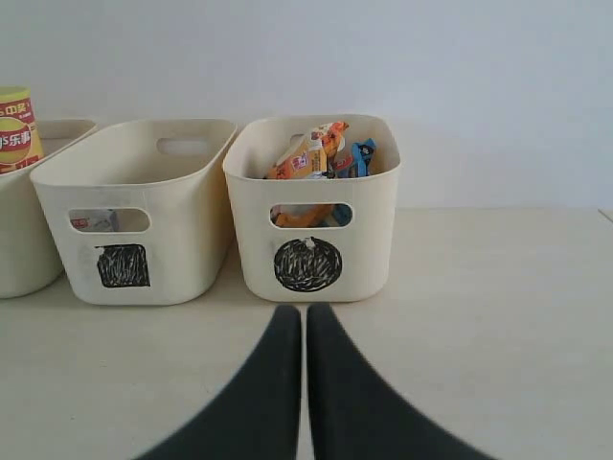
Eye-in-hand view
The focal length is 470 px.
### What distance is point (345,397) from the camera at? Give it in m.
0.075 meters

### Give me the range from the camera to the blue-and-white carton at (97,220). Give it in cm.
47.5 centimeters

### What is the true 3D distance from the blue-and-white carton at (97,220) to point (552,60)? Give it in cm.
55.5 centimeters

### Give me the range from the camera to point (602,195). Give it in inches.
25.7 inches

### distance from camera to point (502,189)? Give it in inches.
26.0 inches

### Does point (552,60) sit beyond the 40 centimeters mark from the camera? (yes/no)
yes

